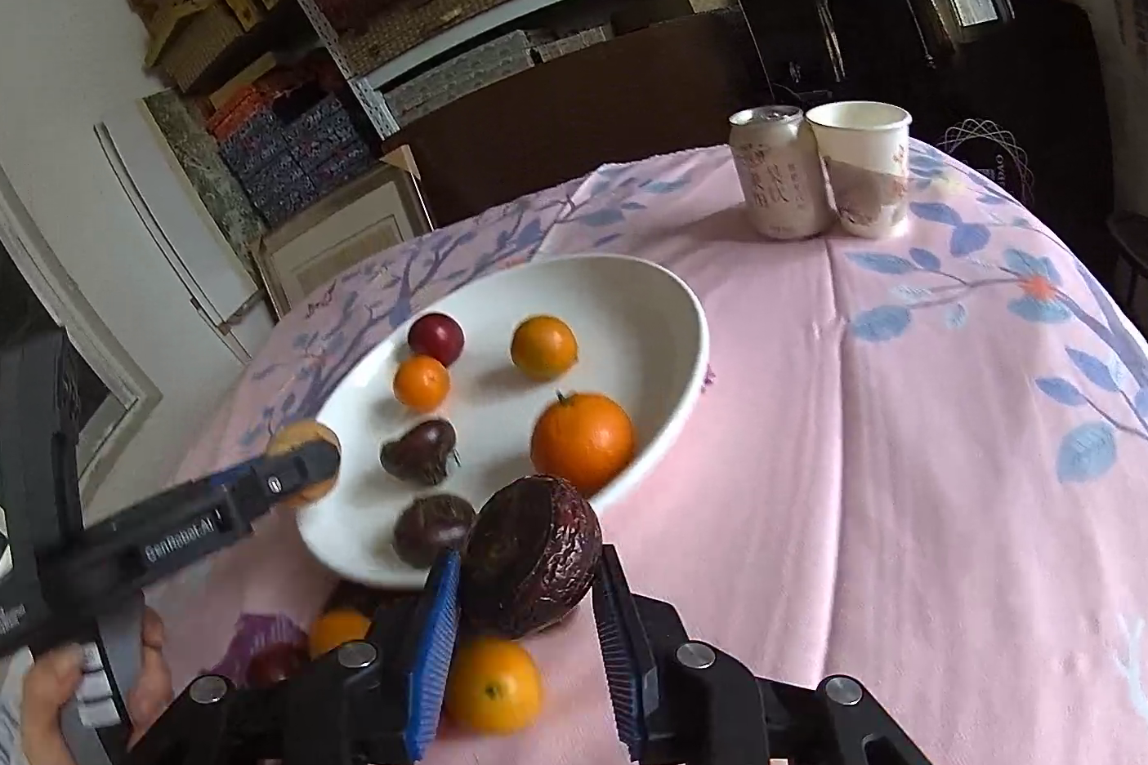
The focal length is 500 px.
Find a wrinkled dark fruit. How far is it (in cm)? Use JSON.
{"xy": [535, 539], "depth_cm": 11.4}
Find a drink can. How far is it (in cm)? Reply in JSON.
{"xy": [771, 140], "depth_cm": 25.7}
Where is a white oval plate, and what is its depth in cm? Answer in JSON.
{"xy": [636, 318], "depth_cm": 28.9}
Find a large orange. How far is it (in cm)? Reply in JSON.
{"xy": [581, 442], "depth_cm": 20.0}
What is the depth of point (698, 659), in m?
0.075
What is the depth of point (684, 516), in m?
0.201
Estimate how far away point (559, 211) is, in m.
0.488
